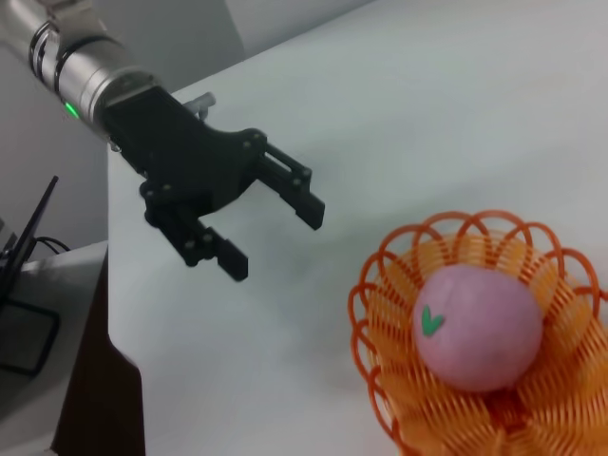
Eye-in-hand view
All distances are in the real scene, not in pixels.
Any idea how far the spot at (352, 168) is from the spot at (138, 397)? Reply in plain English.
Somewhere around 24.4 cm.
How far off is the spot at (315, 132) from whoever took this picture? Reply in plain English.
54.9 cm, roughly.
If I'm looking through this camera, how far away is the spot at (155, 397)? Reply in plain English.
37.2 cm, roughly.
